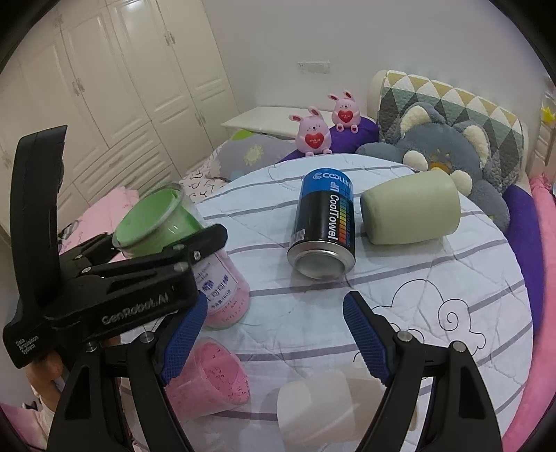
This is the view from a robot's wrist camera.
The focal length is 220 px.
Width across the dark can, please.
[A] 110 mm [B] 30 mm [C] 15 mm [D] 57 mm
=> [D]
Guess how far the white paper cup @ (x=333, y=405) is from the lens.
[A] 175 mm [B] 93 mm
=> [B]
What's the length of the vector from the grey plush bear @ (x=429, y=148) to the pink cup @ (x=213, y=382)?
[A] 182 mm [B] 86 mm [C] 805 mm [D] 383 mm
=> [C]
